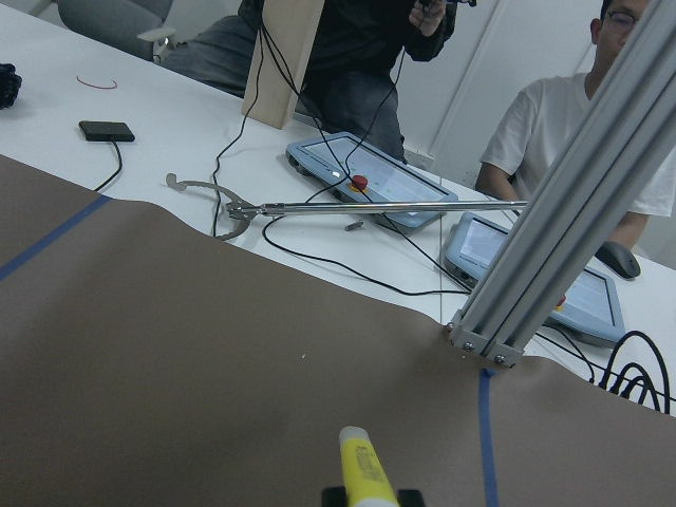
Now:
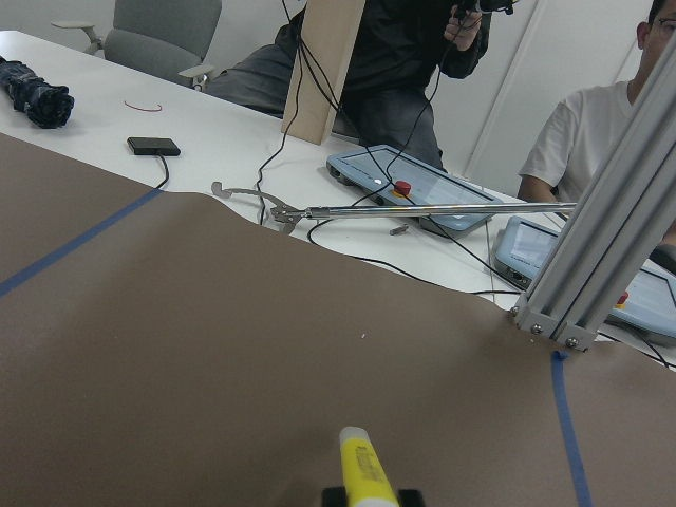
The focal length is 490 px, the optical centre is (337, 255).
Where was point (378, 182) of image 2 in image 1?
[336, 175]
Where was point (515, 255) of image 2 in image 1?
[464, 254]
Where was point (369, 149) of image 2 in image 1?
[330, 136]
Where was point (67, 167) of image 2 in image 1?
[10, 171]
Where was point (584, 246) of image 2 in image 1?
[514, 275]
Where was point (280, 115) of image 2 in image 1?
[241, 94]
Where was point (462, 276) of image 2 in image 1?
[411, 274]
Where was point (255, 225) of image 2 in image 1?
[203, 235]
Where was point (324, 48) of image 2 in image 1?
[287, 31]
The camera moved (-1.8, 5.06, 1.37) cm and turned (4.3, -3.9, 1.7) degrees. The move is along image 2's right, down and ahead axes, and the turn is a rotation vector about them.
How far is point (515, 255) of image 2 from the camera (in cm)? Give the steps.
Match in image 1: (464, 254)
Lens distortion: small
With the camera's turn undone = (464, 254) rotated by (-4.3, 3.9, -1.7) degrees = (501, 287)
Parallax in y = 287 - 255 = 32 px
Pixels from centre = 287 - 255 = 32 px
Depth = (focal length · move down - pixels from centre · move ahead) / parallax = (490 · 5.06 - 32 · 1.37) / 32 = (2479.4 - 43.84) / 32 = 2435.56 / 32 = 76.1 cm
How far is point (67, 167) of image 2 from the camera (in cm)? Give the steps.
Match in image 1: (10, 171)
Lens distortion: small
With the camera's turn undone = (10, 171) rotated by (-4.3, 3.9, -1.7) degrees = (57, 220)
Parallax in y = 220 - 167 = 53 px
Pixels from centre = 220 - 255 = -35 px
Depth = (focal length · move down - pixels from centre · move ahead) / parallax = (490 · 5.06 - (-35) · 1.37) / 53 = (2479.4 - (-47.95)) / 53 = 2527.35 / 53 = 47.7 cm
